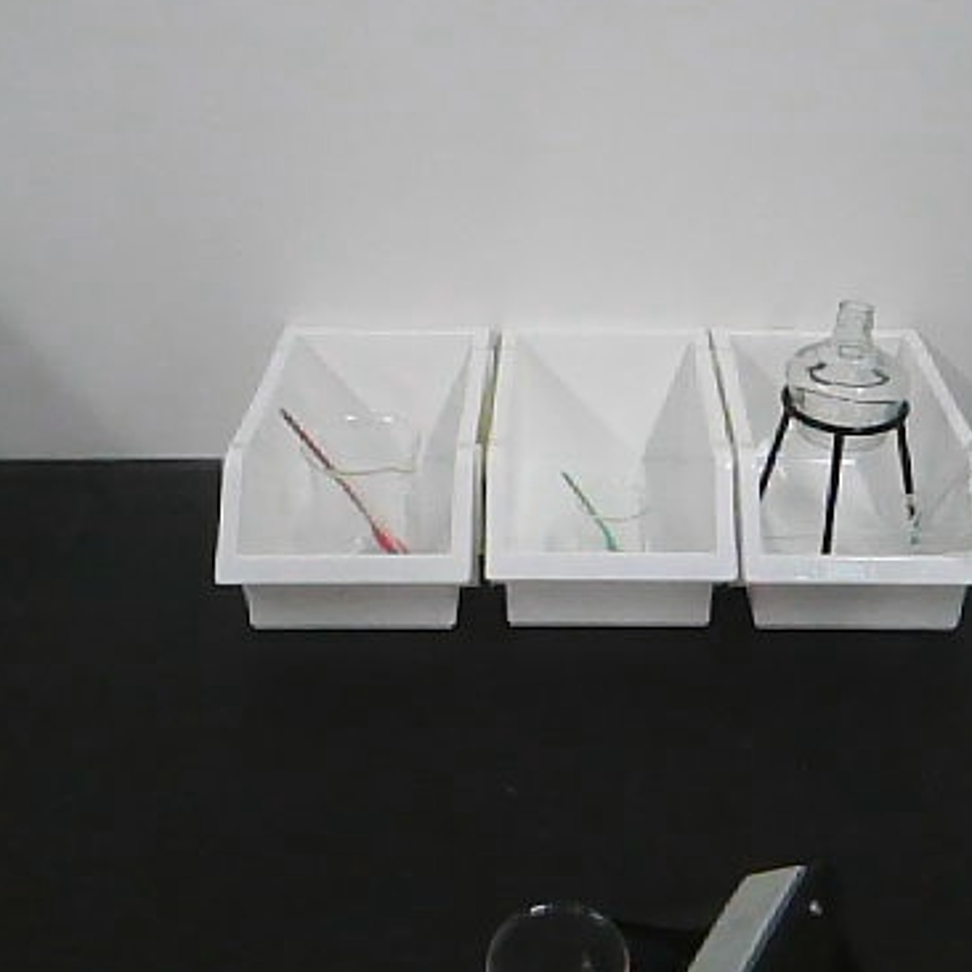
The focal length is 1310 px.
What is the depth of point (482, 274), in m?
0.965
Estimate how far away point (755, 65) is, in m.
0.900
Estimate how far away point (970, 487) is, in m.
0.813
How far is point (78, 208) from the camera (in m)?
0.944
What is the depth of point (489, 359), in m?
0.946
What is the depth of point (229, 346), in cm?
98.6
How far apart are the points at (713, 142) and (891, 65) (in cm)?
13.2
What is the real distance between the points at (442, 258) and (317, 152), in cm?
11.7
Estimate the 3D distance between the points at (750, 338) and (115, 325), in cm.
47.6
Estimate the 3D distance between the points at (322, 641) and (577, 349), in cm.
28.7
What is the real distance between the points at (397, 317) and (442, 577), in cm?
24.5
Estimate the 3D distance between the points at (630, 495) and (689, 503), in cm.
4.4
